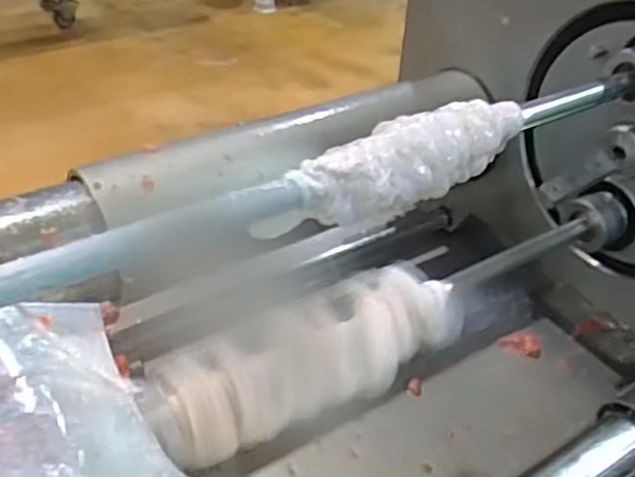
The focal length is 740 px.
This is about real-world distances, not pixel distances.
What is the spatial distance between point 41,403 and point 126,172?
28.4 cm

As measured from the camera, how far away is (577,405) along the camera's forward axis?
0.77m

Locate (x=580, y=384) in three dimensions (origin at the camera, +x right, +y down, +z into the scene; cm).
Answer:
(28.6, 15.8, 78.7)

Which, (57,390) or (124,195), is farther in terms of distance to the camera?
(124,195)

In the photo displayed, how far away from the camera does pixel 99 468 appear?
0.36m

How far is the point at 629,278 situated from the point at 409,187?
0.35m

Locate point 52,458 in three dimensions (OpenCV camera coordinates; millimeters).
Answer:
(-124, 103, 352)

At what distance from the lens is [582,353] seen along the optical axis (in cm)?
81.3

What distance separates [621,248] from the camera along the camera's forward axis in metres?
0.70

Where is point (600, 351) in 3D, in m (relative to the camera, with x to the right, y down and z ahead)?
(0.320, 0.128, 0.818)

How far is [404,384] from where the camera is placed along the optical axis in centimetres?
75.5

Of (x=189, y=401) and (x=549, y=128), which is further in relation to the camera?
(x=549, y=128)

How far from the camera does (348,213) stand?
0.46 m

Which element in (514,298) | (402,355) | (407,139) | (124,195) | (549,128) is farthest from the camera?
(514,298)

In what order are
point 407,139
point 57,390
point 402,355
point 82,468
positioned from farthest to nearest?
point 402,355, point 407,139, point 57,390, point 82,468

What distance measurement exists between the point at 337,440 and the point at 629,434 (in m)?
0.27

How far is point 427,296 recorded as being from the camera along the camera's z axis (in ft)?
1.93

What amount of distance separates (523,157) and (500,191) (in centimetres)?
5.4

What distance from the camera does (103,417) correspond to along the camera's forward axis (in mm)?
392

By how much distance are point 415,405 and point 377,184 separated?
0.35 meters

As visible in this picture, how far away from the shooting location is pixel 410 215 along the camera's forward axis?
1.00 m

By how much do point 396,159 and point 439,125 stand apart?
5.0cm

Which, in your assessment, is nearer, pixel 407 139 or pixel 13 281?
pixel 13 281
